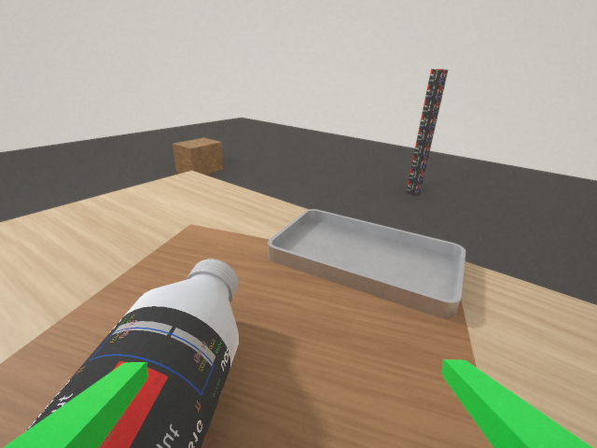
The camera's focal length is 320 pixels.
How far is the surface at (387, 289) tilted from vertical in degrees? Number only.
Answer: 1
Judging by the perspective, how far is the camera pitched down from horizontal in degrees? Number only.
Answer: 27
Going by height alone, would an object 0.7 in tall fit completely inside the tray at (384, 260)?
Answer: No.
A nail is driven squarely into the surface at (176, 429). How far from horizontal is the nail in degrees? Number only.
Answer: 33
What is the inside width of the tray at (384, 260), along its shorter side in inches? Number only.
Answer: 3.3
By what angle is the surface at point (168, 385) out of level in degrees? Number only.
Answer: 36
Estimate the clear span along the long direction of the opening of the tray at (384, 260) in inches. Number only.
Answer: 5.8
